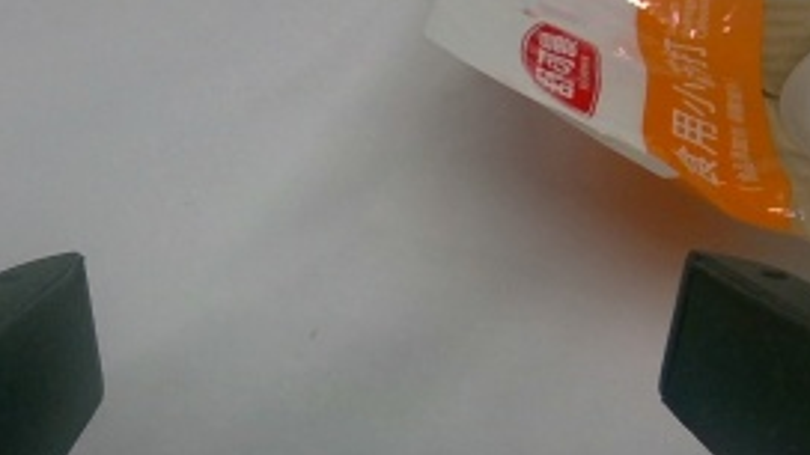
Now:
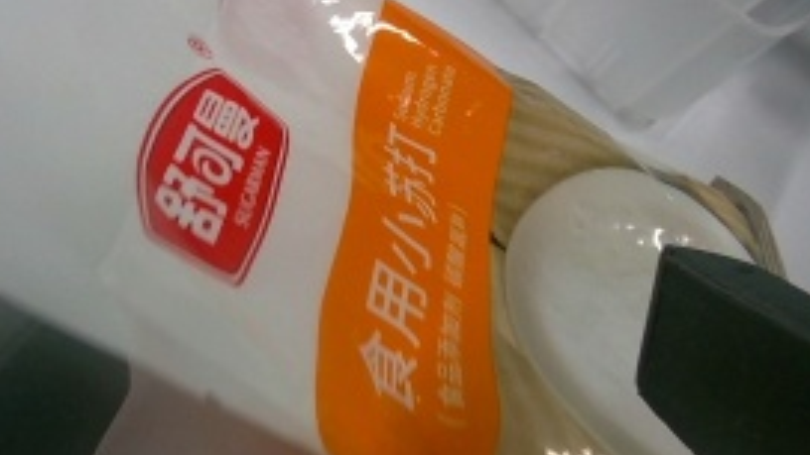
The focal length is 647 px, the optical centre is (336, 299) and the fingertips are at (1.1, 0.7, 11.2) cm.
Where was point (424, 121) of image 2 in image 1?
[691, 31]
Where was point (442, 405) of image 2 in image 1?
[740, 182]
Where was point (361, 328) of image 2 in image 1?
[672, 143]
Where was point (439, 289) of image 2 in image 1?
[725, 124]
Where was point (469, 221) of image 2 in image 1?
[741, 85]
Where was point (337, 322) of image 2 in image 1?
[655, 140]
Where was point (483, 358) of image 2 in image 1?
[770, 158]
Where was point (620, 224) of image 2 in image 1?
out of view
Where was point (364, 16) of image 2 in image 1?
out of view
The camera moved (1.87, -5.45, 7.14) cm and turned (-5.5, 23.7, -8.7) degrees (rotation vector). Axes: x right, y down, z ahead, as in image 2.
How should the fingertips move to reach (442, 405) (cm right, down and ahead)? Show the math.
Match in image 1: (740, 182)
Lens distortion: small
Corrected for the turn = (740, 182) rotated by (5.5, -23.7, 8.7) degrees = (449, 174)
Parallax in y = 174 - 405 = -231 px
Pixels from centre = 174 - 299 = -125 px
Depth = (focal length · move down - pixels from centre · move ahead) / parallax = (647 · (-5.45) - (-125) · 7.14) / (-231) = (-3526.15 - (-892.5)) / (-231) = -2633.65 / (-231) = 11.4 cm
Right of the camera = (x - centre x) · depth / focal length = (442 - 336) · 11.4 / 647 = 1.9 cm
Down from the camera = (y - centre y) · depth / focal length = (405 - 299) · 11.4 / 647 = 1.9 cm
From the fingertips = (right, down, depth) - fingertips = (1.9, 1.9, 11.4) - (1.1, 0.7, 11.2) = (0.8, 1.2, 0.2) cm
Would closing now pinch that exact spot? maybe
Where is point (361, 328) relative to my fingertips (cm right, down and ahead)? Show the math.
Match in image 1: (672, 143)
Lens distortion: small
Corrected for the turn = (672, 143) rotated by (5.5, -23.7, 8.7) degrees = (404, 127)
Parallax in y = 127 - 328 = -201 px
Pixels from centre = 127 - 299 = -172 px
Depth = (focal length · move down - pixels from centre · move ahead) / parallax = (647 · (-5.45) - (-172) · 7.14) / (-201) = (-3526.15 - (-1228.08)) / (-201) = -2298.07 / (-201) = 11.4 cm
Right of the camera = (x - centre x) · depth / focal length = (361 - 336) · 11.4 / 647 = 0.4 cm
Down from the camera = (y - centre y) · depth / focal length = (328 - 299) · 11.4 / 647 = 0.5 cm
From the fingertips = (right, down, depth) - fingertips = (0.4, 0.5, 11.4) - (1.1, 0.7, 11.2) = (-0.7, -0.2, 0.2) cm
Would closing now pinch that exact spot? yes
